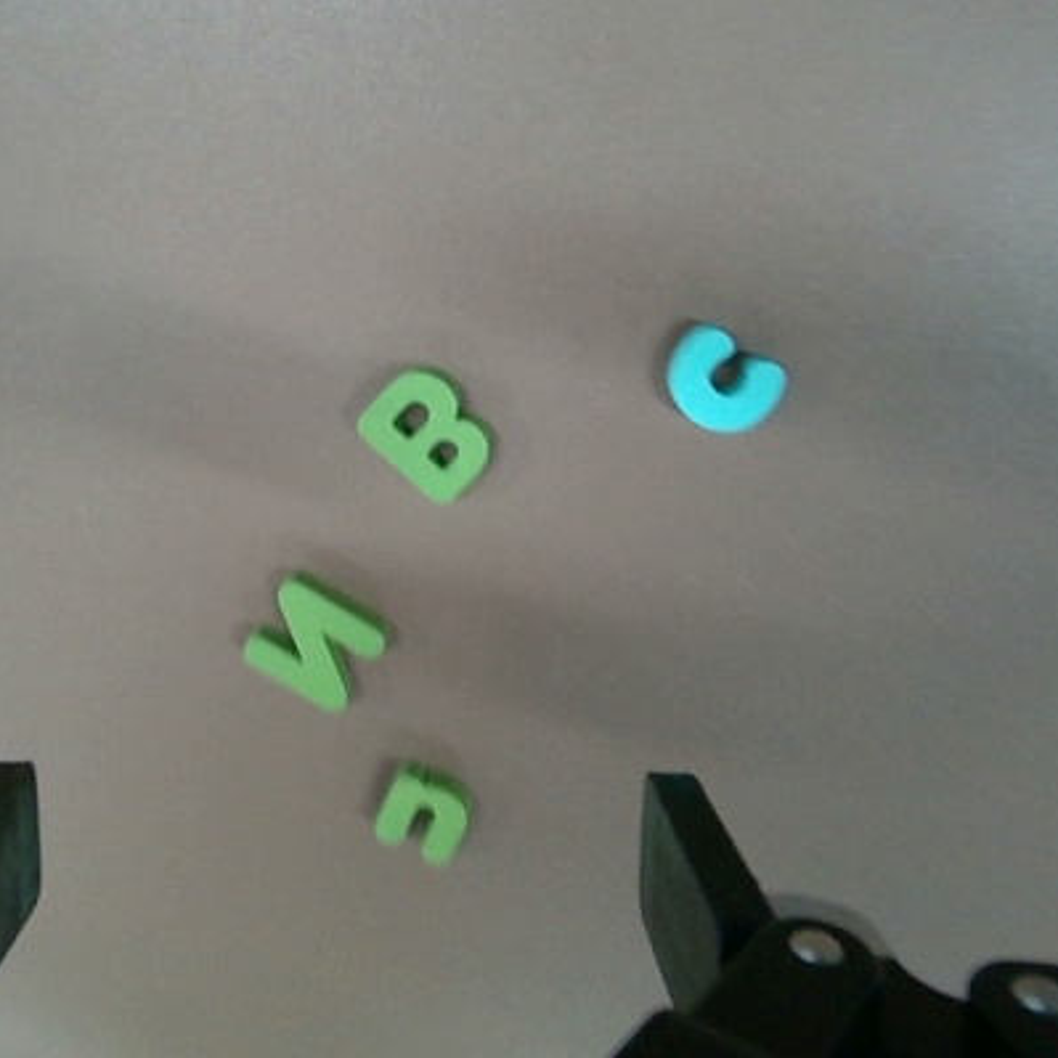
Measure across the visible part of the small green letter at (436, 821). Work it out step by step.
Real size ≈ 2.5 cm
Edges: (385, 799), (465, 834)
Apparent size = √((465 − 385)² + (834 − 799)²) = 87 px
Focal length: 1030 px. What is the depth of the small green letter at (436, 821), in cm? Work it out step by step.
Depth = focal length × real size ÷ apparent size = 1030 × 2.5 ÷ 87 = 29.6 cm
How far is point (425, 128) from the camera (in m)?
0.240
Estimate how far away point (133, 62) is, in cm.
24.4
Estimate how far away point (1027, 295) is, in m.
0.234
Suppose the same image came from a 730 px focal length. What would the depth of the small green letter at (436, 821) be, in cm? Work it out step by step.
Depth = focal length × real size ÷ apparent size = 730 × 2.5 ÷ 87 = 21.0 cm
